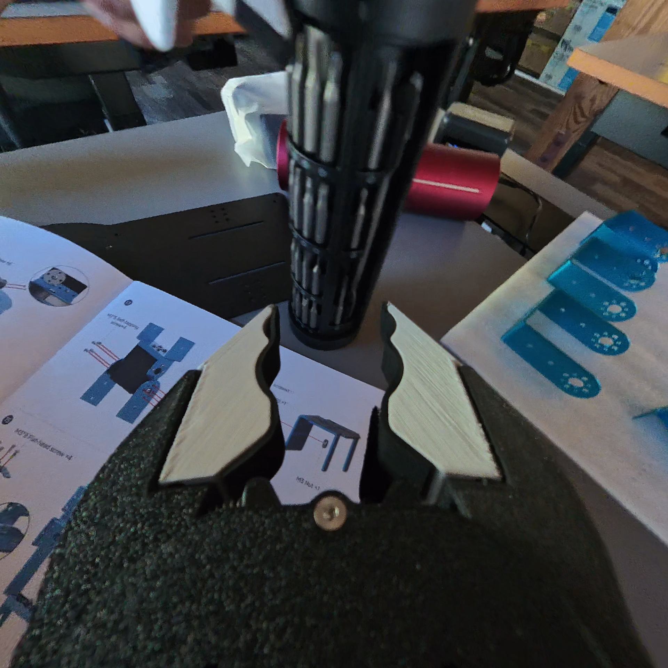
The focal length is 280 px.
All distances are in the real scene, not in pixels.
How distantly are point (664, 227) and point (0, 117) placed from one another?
3029mm

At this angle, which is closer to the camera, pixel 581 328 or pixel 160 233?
pixel 581 328

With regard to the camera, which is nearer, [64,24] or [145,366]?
[145,366]

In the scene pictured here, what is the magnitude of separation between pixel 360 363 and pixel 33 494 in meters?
0.190

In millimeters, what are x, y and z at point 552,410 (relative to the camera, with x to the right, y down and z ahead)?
(151, 53, 193)

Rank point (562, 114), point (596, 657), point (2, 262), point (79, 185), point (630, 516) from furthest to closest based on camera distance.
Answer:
point (562, 114) → point (79, 185) → point (2, 262) → point (630, 516) → point (596, 657)

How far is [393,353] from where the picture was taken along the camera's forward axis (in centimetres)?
10.1

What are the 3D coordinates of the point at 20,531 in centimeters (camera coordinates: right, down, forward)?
(-15.0, 9.4, 13.4)

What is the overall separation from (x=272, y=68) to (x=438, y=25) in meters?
3.136

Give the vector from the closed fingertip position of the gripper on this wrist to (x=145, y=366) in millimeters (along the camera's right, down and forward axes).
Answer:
(-120, 36, 27)

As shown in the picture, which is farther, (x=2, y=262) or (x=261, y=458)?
(x=2, y=262)

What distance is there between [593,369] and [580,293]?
70mm

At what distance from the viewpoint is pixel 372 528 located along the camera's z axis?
0.162 feet

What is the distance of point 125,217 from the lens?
0.249 meters

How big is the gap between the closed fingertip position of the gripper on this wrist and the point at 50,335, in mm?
182

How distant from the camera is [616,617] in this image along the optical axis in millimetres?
43

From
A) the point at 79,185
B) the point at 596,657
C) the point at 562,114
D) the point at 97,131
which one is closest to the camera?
the point at 596,657

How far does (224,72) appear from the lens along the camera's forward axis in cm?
224.6

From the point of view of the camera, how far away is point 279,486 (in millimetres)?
156

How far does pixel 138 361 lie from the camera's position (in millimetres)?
180

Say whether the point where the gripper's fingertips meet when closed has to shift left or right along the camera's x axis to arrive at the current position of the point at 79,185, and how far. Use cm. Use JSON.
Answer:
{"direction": "left", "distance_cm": 23.8}

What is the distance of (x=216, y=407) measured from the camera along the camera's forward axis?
0.255ft

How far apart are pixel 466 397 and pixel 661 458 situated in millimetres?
213

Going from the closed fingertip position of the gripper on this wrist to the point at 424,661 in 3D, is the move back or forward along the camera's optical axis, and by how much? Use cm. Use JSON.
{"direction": "back", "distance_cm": 11.6}

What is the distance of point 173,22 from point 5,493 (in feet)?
0.719

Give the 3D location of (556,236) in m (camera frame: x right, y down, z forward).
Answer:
(0.235, -0.103, 0.296)

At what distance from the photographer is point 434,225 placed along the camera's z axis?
29.0 centimetres
